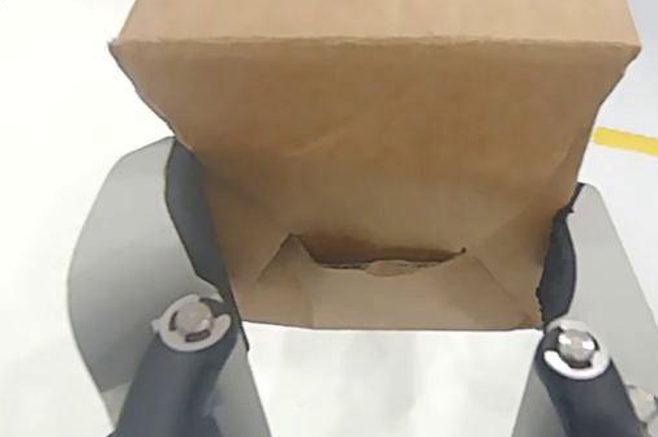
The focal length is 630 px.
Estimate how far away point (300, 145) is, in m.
0.104
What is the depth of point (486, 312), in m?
0.142
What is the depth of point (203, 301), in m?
0.090
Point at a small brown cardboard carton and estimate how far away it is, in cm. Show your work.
Position in the image: (388, 40)
Opposite edges: (134, 84), (614, 84)
Apparent size = 614 - 134 = 480 px
Physical size ≈ 7.1 cm
Depth = focal length · physical size / apparent size = 630 · 7.1 / 480 = 9.3 cm
